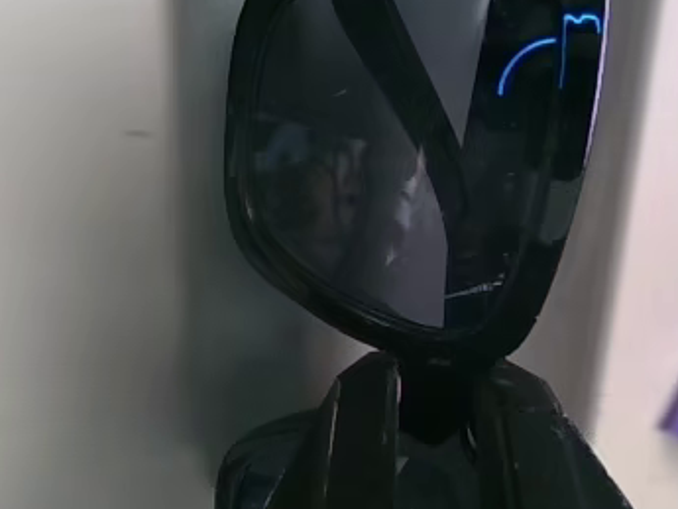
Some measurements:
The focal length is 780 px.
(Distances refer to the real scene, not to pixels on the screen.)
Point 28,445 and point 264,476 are 0.055 meters apart.
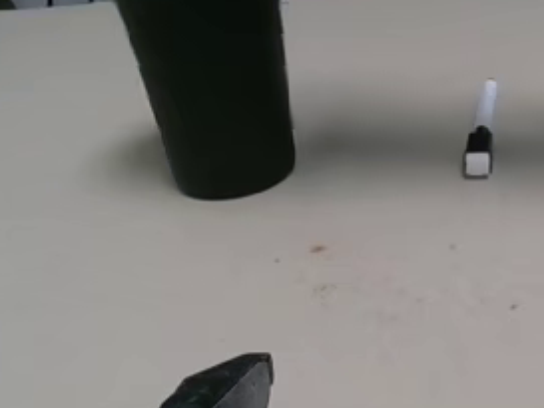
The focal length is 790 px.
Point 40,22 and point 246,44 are 0.462 meters apart.
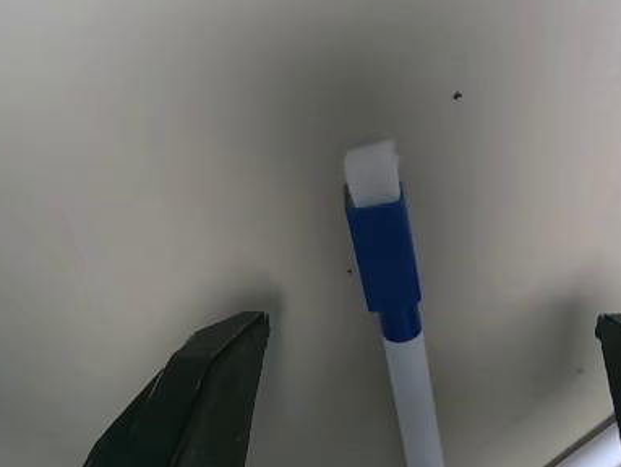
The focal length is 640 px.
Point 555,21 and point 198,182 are 0.069 meters apart.
